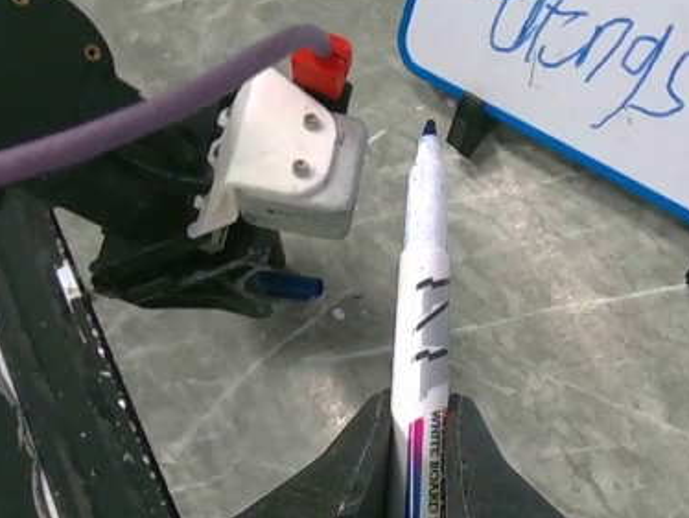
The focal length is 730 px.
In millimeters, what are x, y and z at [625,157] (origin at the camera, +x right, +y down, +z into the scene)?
(141, -51, 353)

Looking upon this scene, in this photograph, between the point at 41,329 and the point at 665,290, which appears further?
the point at 41,329

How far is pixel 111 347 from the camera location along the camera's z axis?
459mm

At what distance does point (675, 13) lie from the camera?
325 mm

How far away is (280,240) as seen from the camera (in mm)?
416

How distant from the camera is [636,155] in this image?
350 millimetres

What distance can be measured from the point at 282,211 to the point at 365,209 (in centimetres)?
16.5

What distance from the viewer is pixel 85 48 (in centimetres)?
22.7

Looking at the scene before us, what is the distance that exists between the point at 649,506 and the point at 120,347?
1.039ft

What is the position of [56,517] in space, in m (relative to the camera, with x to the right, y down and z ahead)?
(-0.164, 0.148, 0.427)

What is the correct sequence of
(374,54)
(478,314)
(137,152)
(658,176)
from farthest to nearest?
1. (374,54)
2. (478,314)
3. (658,176)
4. (137,152)

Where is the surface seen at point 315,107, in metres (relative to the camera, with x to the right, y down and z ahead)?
(-0.009, -0.052, 0.263)

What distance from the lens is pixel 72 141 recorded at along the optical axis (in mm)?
218

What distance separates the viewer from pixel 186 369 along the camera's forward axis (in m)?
0.44

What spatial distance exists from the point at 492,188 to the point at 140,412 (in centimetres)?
24.2

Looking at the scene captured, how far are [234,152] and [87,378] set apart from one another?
0.25m

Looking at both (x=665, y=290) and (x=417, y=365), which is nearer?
(x=417, y=365)

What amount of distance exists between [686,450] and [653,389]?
3.3 centimetres

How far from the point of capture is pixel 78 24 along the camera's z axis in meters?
0.22

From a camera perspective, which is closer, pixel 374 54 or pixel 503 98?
pixel 503 98

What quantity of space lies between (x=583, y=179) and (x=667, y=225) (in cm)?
5.3

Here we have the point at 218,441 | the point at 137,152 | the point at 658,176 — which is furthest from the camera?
the point at 218,441

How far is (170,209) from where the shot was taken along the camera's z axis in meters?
0.31
